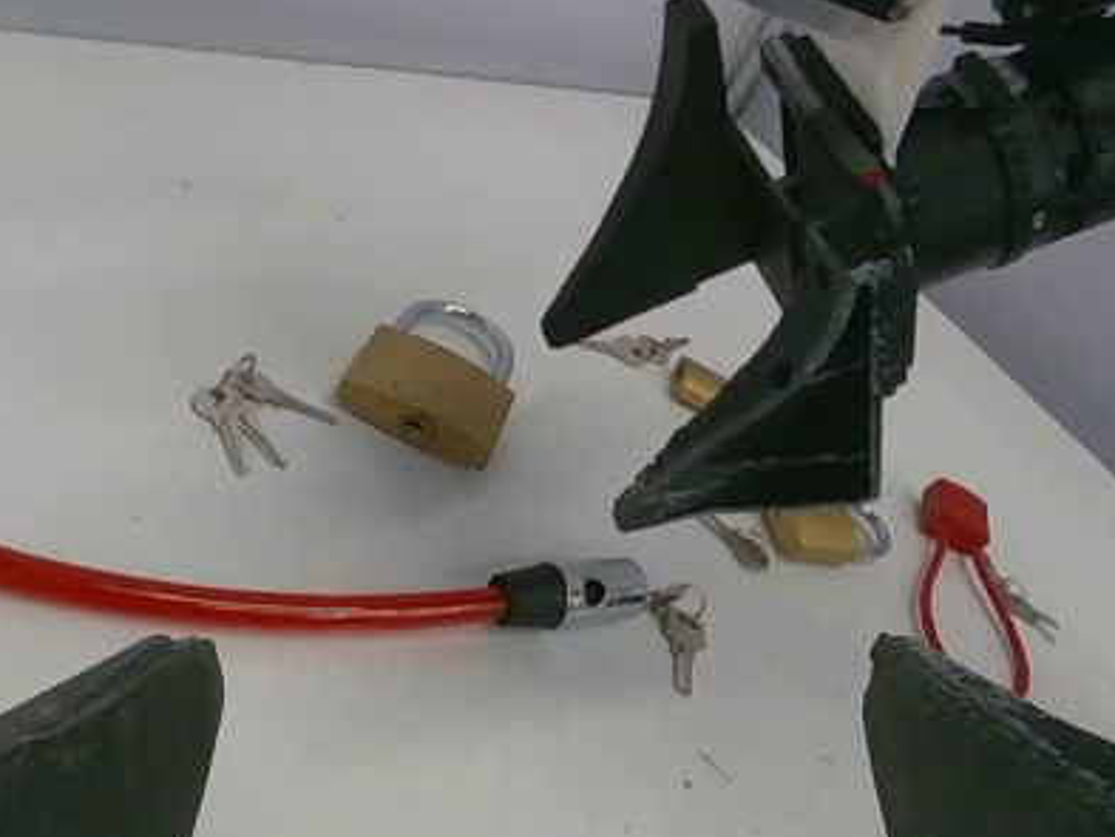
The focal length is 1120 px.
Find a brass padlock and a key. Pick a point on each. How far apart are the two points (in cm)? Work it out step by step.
Brass padlock: at (415, 390), depth: about 44.9 cm
Key: at (739, 543), depth: about 50.1 cm
Gap in the image plane: about 15.3 cm
Depth gap = 50.1 - 44.9 = 5.2 cm
Straight-line distance = sqrt(gap in the image plane^2 + depth gap^2) = sqrt(15.3^2 + 5.2^2) = 16.2 cm
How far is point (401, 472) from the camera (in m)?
0.439
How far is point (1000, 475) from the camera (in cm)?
67.0
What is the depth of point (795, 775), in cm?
42.0
